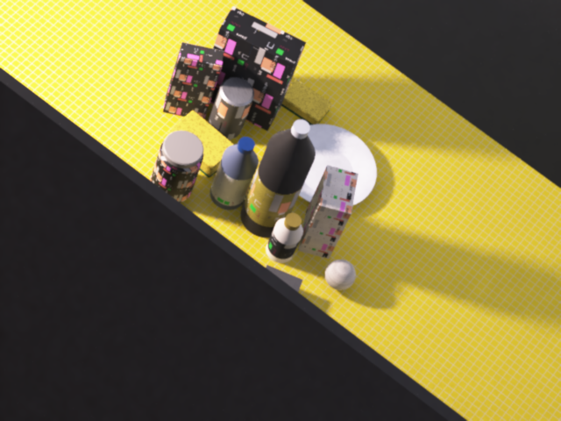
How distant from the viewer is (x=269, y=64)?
3531 millimetres

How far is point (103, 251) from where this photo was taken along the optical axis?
10.047 feet

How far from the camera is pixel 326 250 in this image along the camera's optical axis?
3.547 m

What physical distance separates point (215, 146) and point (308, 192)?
0.647ft

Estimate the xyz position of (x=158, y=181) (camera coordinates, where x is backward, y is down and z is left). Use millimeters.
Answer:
(-3512, -54, 225)

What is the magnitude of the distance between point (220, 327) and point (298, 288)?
19.64 inches

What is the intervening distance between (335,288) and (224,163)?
12.08 inches

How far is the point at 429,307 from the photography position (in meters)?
3.565

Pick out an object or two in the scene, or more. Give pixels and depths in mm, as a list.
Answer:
- can [231, 107]: 3563 mm
- sponge [306, 103]: 3713 mm

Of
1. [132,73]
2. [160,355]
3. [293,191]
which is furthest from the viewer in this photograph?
[132,73]

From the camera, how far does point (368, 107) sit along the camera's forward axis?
3774 millimetres

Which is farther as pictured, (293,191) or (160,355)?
(293,191)

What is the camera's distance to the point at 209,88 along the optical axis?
11.734 feet

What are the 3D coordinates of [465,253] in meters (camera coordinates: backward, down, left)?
(-3.646, 0.083, -0.354)

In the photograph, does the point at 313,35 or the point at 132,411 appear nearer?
the point at 132,411

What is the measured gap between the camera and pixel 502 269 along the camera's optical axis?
11.963 ft

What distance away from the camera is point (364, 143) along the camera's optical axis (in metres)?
3.700

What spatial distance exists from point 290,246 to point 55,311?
0.462 metres
